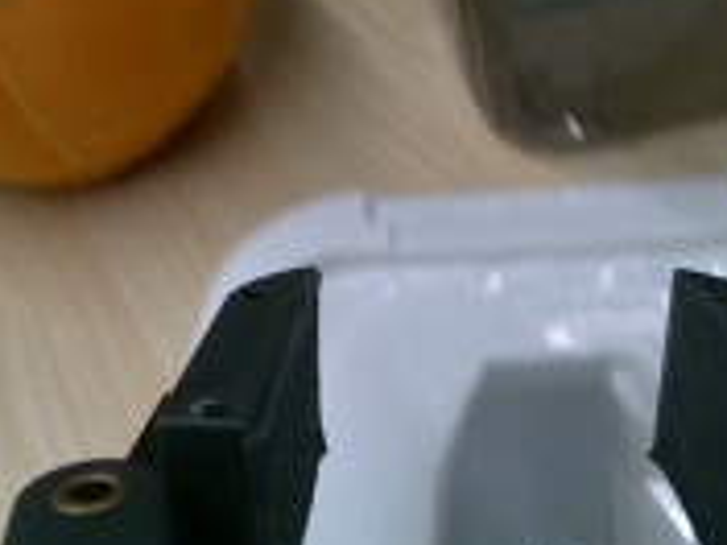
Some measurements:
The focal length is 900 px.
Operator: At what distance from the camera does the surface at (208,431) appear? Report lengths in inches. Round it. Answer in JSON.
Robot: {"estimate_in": 3}
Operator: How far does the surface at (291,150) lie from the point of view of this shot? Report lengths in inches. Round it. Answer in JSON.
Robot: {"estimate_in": 11}
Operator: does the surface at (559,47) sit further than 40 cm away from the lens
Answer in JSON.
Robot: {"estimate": false}
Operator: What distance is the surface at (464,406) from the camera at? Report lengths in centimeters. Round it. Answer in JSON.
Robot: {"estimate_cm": 18}
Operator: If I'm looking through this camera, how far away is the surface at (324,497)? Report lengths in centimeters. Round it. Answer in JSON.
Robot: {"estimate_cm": 17}
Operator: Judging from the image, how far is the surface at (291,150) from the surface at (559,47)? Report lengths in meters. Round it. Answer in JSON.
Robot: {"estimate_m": 0.09}
